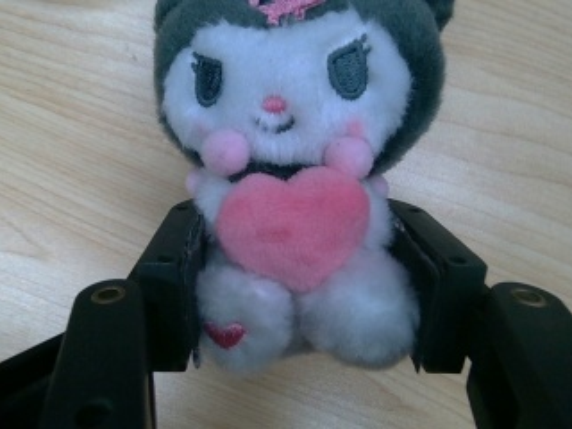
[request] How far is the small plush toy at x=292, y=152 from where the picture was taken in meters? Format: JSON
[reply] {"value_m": 0.079}
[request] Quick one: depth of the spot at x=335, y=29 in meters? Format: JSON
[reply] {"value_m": 0.074}
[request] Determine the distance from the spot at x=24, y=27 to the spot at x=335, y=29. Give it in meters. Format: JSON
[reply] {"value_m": 0.131}
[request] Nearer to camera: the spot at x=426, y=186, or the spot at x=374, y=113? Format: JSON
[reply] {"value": "spot at x=374, y=113"}
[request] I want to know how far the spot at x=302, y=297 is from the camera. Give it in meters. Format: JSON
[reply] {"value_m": 0.077}
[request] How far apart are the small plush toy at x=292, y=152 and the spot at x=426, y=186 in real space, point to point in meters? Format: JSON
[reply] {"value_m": 0.095}
